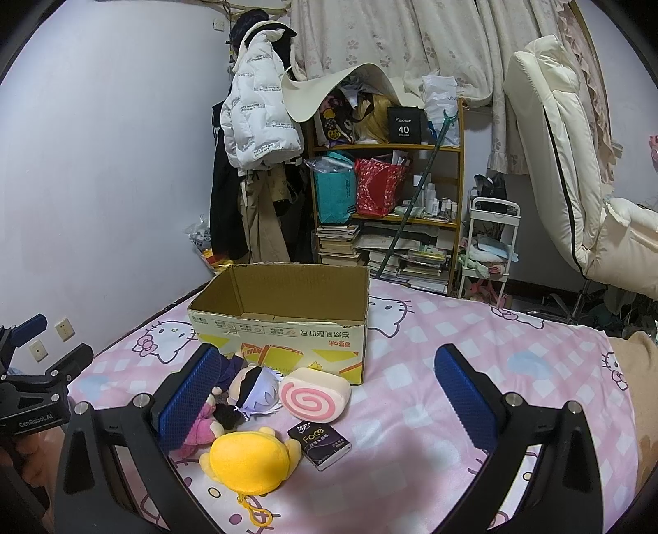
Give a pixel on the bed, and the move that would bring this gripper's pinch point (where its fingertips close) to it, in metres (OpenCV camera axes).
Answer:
(408,390), offset (0.111, 0.125, 0.179)

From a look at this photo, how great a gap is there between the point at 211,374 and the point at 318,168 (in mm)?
1077

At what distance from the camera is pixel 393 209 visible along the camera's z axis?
3.682ft

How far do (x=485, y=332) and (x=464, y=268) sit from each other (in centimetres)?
56.1

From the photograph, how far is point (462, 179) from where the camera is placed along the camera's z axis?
858 millimetres

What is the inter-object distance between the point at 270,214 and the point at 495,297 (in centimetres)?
122.5

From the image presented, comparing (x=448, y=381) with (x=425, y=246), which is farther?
(x=425, y=246)

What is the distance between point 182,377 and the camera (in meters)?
0.076

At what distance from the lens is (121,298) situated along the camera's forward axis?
943 millimetres

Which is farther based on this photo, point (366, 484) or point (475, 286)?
point (475, 286)

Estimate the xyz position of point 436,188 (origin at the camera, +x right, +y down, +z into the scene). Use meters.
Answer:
(0.546, -0.417, 1.131)

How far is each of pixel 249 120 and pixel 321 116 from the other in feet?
1.088

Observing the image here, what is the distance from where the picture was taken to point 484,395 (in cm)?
6.5

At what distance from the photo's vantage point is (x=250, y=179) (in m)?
1.102

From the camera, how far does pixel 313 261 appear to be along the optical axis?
1.373 metres

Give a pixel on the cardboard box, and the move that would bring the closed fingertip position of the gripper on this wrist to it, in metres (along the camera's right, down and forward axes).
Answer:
(284, 325), offset (-0.050, 0.024, 0.157)

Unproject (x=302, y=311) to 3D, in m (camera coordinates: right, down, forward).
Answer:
(-0.045, 0.071, 0.455)

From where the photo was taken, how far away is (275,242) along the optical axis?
4.162ft

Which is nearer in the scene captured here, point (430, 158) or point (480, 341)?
point (480, 341)
